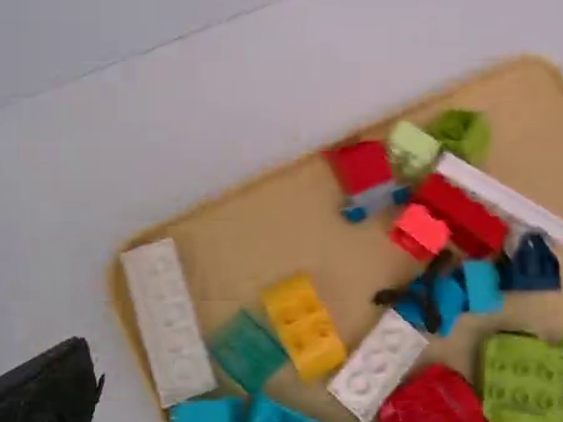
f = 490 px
**Taking depth into account, what's the distance between the spot at pixel (x=63, y=240) and the oblong yellow studded brick at (x=305, y=323)?**
169 millimetres

**Please give distance of the spot at pixel (x=202, y=411) from the spot at pixel (x=501, y=412).**
176 millimetres

**Which of these two is further from the camera: the oblong yellow studded brick at (x=305, y=323), the spot at pixel (x=80, y=144)?**
the spot at pixel (x=80, y=144)

**what depth is the spot at pixel (x=225, y=199) at**
341 millimetres

